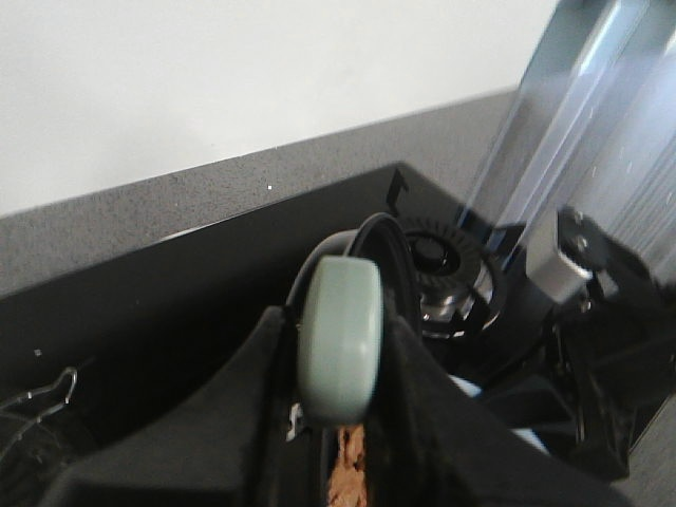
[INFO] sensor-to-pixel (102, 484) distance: 5 cm.
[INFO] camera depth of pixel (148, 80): 51 cm.
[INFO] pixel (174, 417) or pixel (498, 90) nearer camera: Pixel (174, 417).
